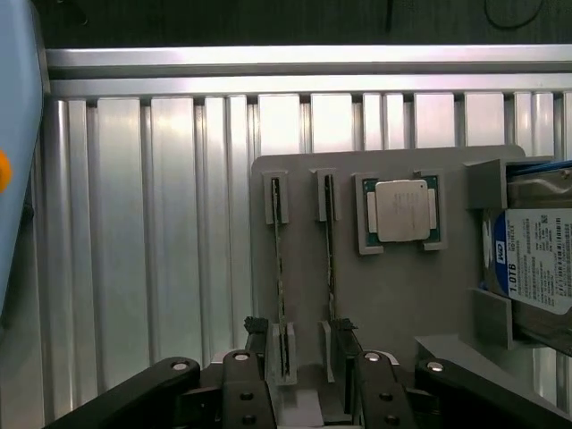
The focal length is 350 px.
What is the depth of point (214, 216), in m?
0.265
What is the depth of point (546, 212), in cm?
19.7
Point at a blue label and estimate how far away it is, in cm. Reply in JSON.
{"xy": [499, 236], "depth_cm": 23.9}
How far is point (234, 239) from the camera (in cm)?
26.5
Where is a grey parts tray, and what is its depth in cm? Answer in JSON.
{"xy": [402, 292], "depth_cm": 26.2}
